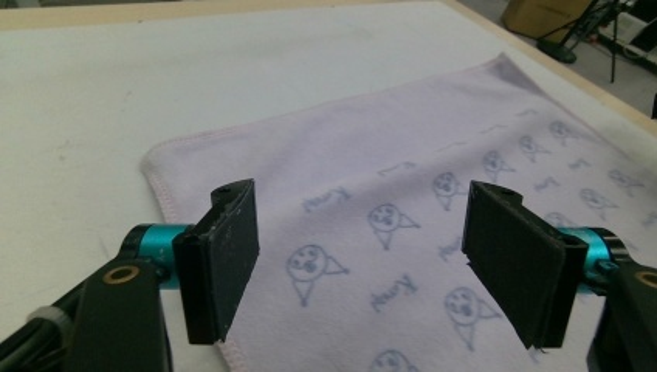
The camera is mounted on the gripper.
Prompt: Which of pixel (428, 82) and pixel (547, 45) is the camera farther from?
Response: Pixel (547, 45).

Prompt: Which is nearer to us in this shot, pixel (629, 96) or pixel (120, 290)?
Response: Pixel (120, 290).

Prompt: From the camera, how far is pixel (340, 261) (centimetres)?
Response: 17.1 cm.

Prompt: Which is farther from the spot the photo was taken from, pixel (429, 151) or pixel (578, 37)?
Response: Pixel (578, 37).

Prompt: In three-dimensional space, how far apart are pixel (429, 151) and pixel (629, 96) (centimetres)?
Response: 261.7 cm.

